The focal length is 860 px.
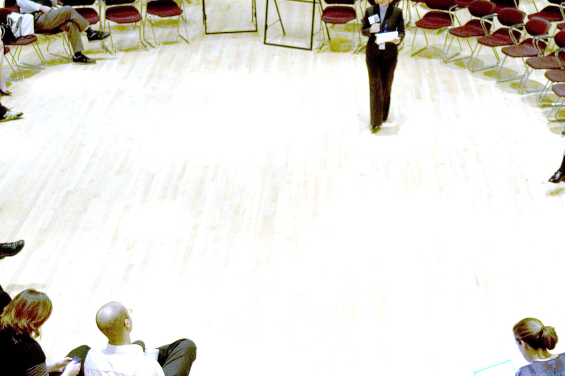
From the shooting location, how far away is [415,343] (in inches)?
225

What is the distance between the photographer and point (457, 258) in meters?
6.62

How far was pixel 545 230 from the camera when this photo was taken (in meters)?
6.93

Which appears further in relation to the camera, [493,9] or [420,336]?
[493,9]

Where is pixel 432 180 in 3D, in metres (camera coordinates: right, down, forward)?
(1.37, -0.07, 7.80)

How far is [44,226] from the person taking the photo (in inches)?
289

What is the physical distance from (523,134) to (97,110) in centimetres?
455

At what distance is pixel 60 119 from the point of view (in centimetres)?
939

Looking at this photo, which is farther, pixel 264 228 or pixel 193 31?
pixel 193 31

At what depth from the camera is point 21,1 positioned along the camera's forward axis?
1066 cm

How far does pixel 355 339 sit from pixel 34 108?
5390mm

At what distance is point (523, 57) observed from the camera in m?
9.48

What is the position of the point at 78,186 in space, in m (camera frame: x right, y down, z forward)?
(-1.83, -0.01, 7.97)

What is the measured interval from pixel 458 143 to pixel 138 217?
3208 mm

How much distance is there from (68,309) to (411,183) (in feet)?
10.5

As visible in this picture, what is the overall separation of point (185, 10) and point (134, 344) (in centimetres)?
919

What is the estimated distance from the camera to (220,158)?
27.5 feet

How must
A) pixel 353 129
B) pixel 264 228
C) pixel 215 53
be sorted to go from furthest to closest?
pixel 215 53 → pixel 353 129 → pixel 264 228

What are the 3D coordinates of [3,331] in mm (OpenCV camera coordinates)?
(-1390, 716, 4474)

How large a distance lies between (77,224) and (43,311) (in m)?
2.92

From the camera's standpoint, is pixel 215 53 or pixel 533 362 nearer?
pixel 533 362

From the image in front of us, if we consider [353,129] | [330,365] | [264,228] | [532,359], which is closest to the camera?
[532,359]

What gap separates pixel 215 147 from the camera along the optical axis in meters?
8.62
